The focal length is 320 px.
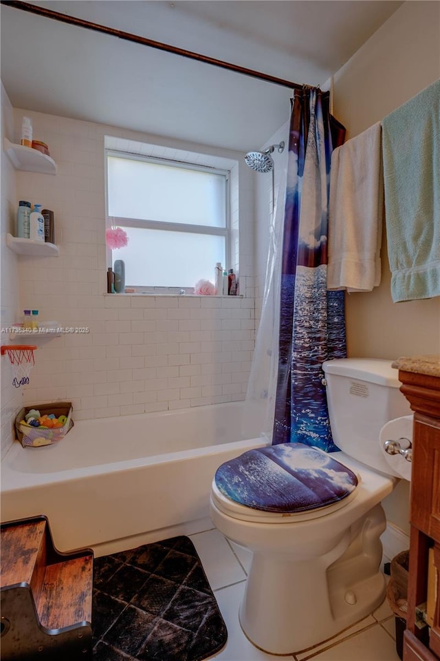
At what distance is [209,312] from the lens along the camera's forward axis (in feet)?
7.55

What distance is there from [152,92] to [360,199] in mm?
1264

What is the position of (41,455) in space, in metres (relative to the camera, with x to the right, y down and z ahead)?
(-0.95, 0.66, 1.68)

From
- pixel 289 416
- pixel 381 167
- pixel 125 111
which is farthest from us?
pixel 125 111

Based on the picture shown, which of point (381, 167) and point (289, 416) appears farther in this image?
point (289, 416)

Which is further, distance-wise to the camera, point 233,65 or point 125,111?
point 125,111

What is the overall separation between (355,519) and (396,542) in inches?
23.4

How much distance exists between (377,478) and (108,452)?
1533mm

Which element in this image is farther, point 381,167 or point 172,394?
point 172,394

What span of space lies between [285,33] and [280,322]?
4.20 feet

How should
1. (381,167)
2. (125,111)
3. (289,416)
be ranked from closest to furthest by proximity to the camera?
(381,167)
(289,416)
(125,111)

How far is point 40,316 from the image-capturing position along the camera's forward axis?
1916 millimetres

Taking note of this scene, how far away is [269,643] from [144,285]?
198cm

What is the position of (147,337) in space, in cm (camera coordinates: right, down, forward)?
(-49, 5, 214)

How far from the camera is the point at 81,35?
137cm

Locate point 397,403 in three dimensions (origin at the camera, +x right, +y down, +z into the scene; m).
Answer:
(0.62, 0.25, 1.10)

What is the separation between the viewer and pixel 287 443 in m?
1.45

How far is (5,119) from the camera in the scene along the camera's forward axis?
169 centimetres

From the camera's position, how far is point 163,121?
6.49 ft

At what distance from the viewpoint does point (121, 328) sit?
208 cm

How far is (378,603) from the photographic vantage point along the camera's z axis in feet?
3.86

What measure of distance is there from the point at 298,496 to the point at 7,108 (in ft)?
7.63

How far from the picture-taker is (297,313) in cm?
150
